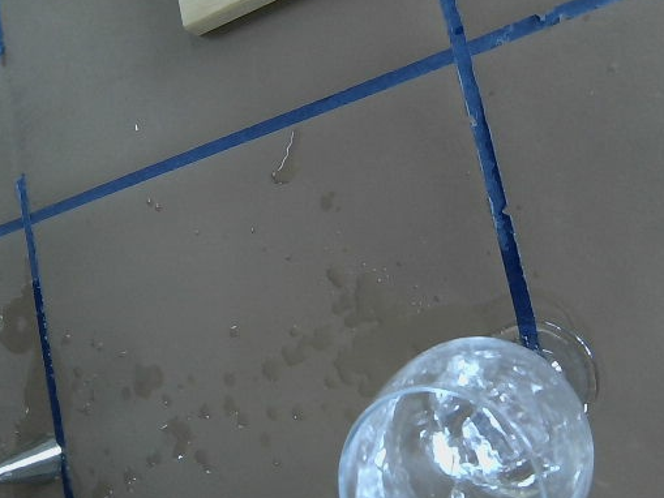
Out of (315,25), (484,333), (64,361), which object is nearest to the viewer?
(484,333)

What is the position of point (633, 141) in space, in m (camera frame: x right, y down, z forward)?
(0.166, -0.060, 0.325)

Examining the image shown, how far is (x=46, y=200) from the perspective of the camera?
535mm

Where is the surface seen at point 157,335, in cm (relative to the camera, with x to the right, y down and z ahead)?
(-13.5, 6.7, 47.6)

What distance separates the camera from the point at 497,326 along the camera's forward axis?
0.356 m

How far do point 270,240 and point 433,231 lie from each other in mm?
120

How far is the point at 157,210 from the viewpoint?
1.571ft

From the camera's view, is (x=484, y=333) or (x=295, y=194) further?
(x=295, y=194)

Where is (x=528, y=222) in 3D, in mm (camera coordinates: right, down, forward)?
(116, -16, 349)

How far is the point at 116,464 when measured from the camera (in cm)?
49.1

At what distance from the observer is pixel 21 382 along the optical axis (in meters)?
0.545

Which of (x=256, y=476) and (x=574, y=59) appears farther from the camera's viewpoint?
(x=256, y=476)

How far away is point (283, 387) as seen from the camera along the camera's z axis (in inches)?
16.64

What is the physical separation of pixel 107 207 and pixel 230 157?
0.125 metres

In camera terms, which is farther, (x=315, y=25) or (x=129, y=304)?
(x=129, y=304)

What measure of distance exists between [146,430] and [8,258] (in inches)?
8.33

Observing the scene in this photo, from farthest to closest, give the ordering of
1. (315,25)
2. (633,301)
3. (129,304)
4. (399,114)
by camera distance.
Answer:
(129,304), (315,25), (399,114), (633,301)

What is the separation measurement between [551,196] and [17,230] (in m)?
0.456

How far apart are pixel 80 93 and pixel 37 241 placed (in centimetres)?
13.4

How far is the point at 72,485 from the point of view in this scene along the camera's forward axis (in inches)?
20.21

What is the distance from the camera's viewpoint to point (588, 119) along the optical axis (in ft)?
1.100

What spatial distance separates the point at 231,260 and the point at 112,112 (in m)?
0.168

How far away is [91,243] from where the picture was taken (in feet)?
1.672
